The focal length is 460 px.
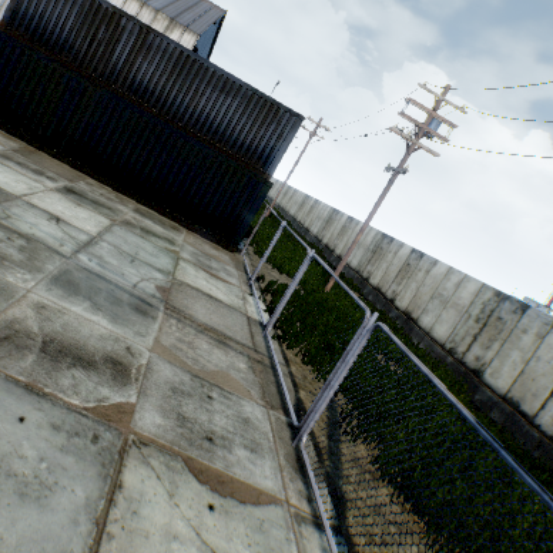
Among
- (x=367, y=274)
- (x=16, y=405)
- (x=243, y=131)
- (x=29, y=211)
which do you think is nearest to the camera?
(x=16, y=405)

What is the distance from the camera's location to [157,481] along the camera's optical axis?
4609 mm

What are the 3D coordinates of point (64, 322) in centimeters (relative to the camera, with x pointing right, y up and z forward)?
(-293, -62, 611)

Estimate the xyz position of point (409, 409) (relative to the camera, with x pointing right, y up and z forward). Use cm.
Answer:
(296, -295, 1121)

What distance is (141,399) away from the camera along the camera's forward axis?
562cm

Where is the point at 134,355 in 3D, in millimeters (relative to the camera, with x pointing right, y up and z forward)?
(-2024, -1090, 6429)

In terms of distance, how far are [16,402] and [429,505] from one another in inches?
233

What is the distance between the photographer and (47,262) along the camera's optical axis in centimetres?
744

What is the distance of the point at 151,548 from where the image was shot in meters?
3.92

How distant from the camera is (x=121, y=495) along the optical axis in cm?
419

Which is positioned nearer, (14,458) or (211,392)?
(14,458)

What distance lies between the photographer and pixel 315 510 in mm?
5730

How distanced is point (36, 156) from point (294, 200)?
40.4 meters

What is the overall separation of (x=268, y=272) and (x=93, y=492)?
1453 centimetres

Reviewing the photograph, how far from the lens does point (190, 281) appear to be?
10975 millimetres

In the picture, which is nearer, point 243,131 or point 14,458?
point 14,458

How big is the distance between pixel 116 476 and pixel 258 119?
635 inches

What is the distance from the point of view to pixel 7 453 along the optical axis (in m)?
3.83

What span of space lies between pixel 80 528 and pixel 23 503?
0.48m

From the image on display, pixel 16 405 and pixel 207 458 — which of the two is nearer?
pixel 16 405

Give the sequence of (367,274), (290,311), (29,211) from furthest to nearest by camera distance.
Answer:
(367,274)
(290,311)
(29,211)

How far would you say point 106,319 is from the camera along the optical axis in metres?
6.86

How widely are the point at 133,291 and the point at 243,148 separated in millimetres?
11479
